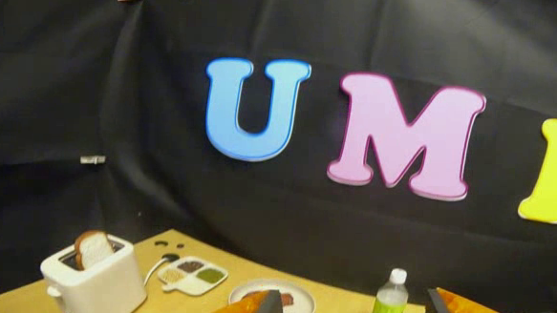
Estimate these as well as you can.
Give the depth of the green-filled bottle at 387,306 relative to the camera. about 50.7 cm
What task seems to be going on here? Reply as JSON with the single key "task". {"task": "preparing food with a toaster"}
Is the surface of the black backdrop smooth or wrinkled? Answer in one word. Wrinkled
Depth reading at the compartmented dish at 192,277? about 75.9 cm
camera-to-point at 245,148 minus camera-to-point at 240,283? about 14.2 cm
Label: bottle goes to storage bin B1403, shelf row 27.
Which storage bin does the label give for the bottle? The label says the bottle goes to storage bin B1403.
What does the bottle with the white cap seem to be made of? Clear plastic
